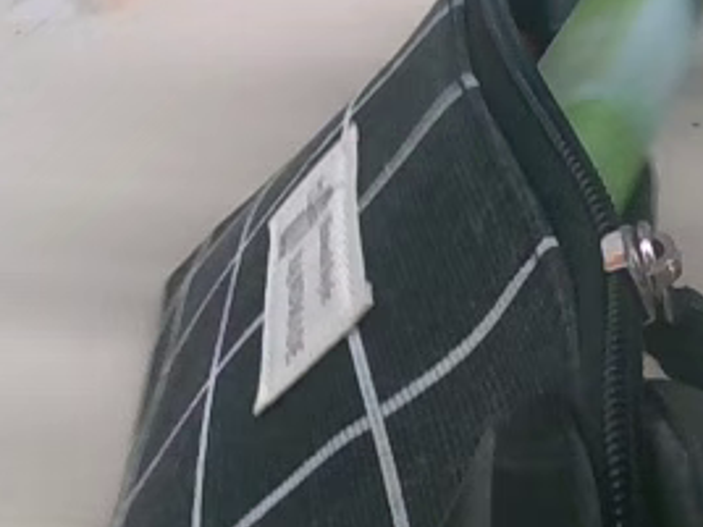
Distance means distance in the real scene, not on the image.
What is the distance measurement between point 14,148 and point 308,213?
0.24m

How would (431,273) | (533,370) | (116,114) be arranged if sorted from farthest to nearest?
(116,114) > (431,273) > (533,370)

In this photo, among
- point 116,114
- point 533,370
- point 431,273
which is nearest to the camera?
point 533,370

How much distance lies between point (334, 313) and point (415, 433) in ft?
0.13

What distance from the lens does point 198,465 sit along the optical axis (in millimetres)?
174

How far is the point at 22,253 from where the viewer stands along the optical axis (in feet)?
1.09

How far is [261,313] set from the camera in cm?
18.5

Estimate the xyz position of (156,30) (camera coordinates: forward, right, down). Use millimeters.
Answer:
(489, -84, -102)

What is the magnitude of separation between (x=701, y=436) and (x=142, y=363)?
0.687 ft

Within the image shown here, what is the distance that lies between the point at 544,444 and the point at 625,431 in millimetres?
10

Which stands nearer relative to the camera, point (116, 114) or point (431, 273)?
point (431, 273)

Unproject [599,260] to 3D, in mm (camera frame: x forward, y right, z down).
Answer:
(108, 26, 0)

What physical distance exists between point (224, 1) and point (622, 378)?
1.467 feet

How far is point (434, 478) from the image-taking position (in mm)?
116

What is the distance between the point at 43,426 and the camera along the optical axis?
254 millimetres

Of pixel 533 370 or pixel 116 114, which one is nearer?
pixel 533 370

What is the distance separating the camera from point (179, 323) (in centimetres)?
22.9

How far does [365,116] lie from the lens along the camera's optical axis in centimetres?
18.9

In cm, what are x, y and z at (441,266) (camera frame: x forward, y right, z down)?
(13.9, 1.2, 0.0)

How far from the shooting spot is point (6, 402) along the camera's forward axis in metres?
0.27

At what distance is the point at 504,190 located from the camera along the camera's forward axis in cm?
13.3

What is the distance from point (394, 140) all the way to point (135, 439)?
0.11 meters
